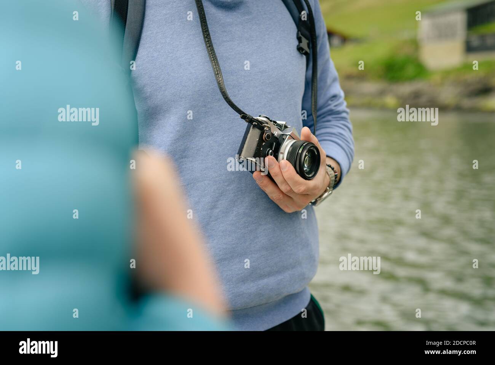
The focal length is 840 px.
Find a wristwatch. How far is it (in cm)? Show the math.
Position in the image: (328, 188)
Opposite edges: (317, 206), (334, 169)
Size in pixels = sqrt((334 - 317)^2 + (206 - 169)^2) = 41 px
Physical size: about 6.6 cm
Distance = focal length * physical size / size in pixels = 840 * 6.6 / 41 = 135.2 cm
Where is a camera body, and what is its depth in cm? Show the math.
Position in the image: (277, 148)
Opposite edges: (243, 135), (320, 161)
Size in pixels = sqrt((320 - 243)^2 + (161 - 135)^2) = 81 px
Physical size: about 11.9 cm
Distance = focal length * physical size / size in pixels = 840 * 11.9 / 81 = 123.4 cm
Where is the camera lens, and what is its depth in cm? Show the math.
Position in the image: (304, 158)
Opposite edges: (293, 140), (313, 177)
Size in pixels = sqrt((313 - 293)^2 + (177 - 140)^2) = 42 px
Physical size: about 6.3 cm
Distance = focal length * physical size / size in pixels = 840 * 6.3 / 42 = 126.0 cm
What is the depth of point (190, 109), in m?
1.173
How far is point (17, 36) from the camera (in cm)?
67.2
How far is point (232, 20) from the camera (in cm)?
123.5
